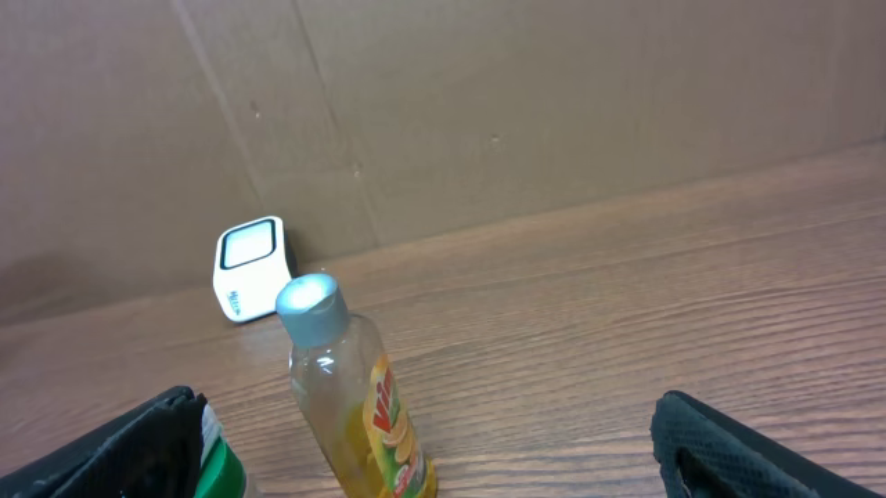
the bottle at x=352, y=407 left-right relation to gripper = left
fingertip plane to the bottle at x=352, y=407 = 0.097 m
